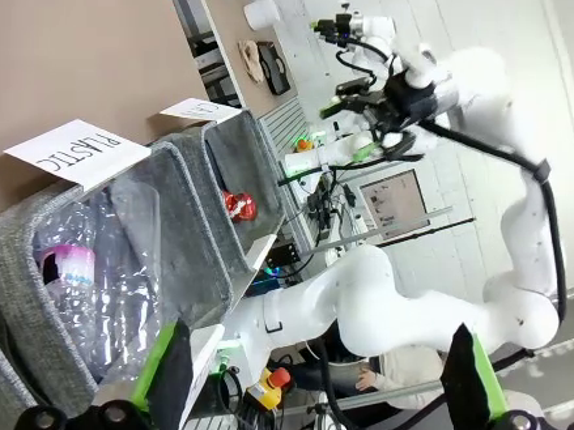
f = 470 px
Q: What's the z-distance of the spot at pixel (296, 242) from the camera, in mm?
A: 2113 mm.
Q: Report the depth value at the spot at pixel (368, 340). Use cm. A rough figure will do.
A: 79 cm.
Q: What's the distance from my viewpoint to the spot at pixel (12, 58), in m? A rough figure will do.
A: 0.44 m.
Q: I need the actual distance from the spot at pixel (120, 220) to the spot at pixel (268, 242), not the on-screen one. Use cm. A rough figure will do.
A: 29 cm.
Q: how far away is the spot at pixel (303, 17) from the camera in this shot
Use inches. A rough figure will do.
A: 132 in.
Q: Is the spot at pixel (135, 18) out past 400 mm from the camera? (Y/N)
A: Y.
